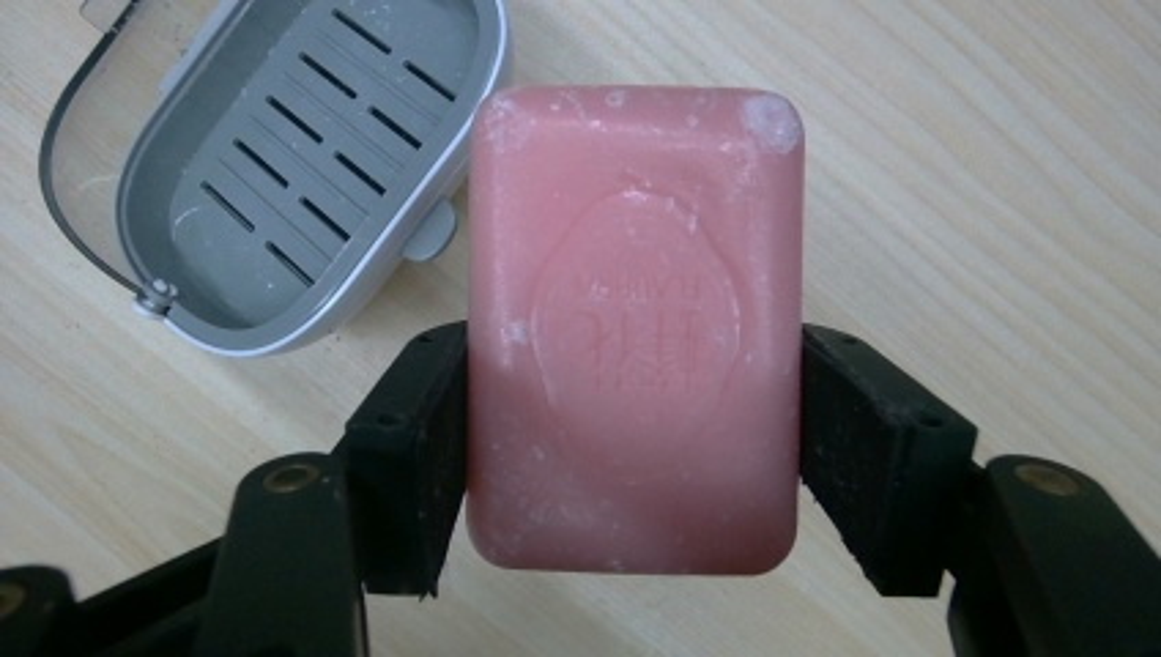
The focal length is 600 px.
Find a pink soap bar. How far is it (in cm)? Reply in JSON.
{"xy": [633, 313], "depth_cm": 8.5}
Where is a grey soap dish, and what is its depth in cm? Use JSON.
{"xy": [256, 149], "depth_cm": 17.8}
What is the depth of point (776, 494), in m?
0.088
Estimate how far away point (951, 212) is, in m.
0.209
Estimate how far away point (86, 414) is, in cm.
21.0
